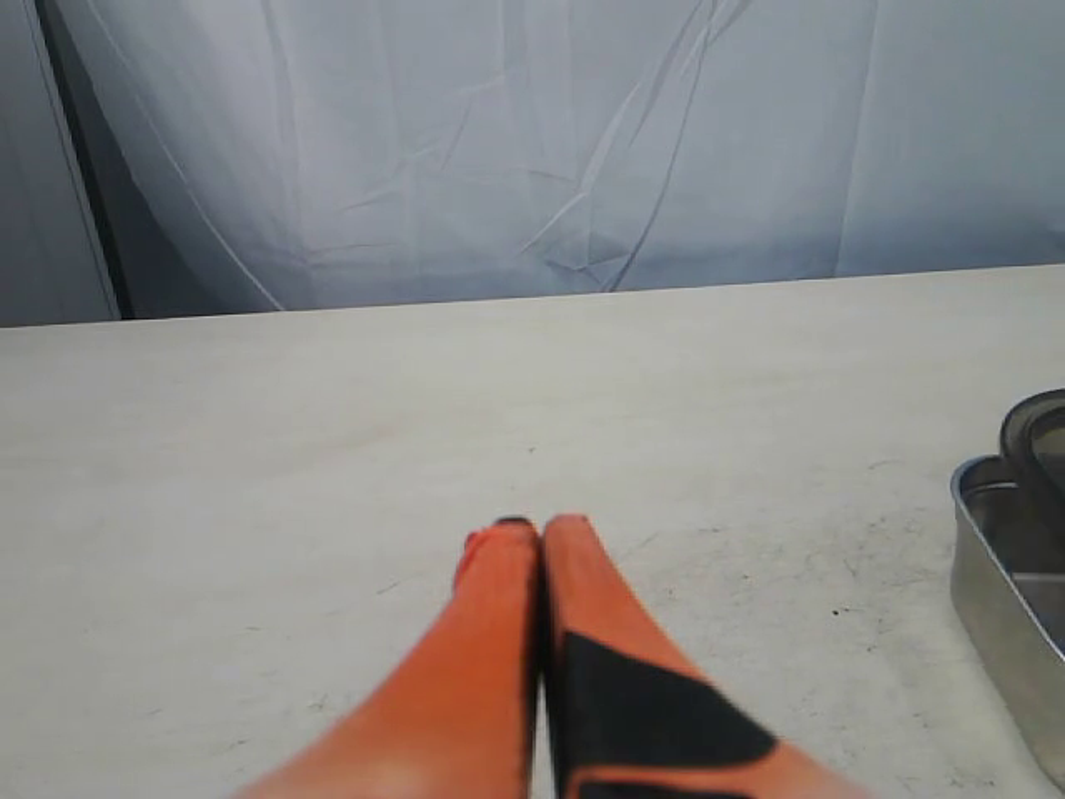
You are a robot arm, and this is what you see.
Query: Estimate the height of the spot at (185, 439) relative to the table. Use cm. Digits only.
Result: 0.0
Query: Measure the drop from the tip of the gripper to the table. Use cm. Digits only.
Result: 19.2
